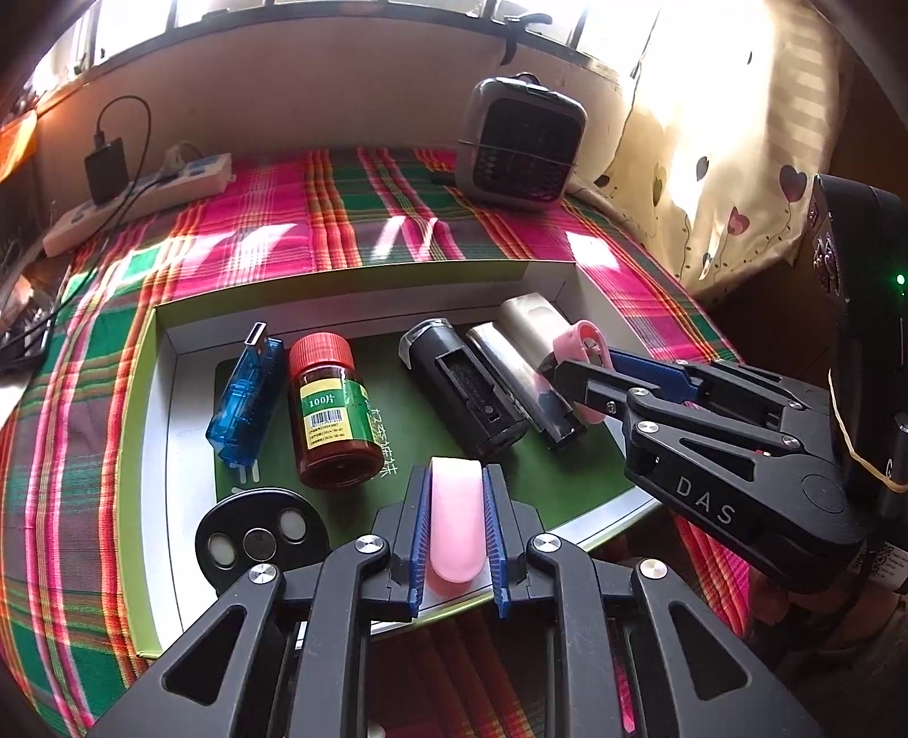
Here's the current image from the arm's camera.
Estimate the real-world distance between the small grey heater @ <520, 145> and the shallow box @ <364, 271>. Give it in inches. 8.9 inches.
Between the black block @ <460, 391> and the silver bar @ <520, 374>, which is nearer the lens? The black block.
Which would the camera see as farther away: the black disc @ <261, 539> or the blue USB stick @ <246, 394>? The blue USB stick.
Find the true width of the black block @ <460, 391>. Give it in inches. 1.1 inches.
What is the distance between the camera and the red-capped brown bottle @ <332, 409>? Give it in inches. 4.5 inches.
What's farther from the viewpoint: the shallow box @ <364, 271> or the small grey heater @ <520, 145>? The small grey heater.
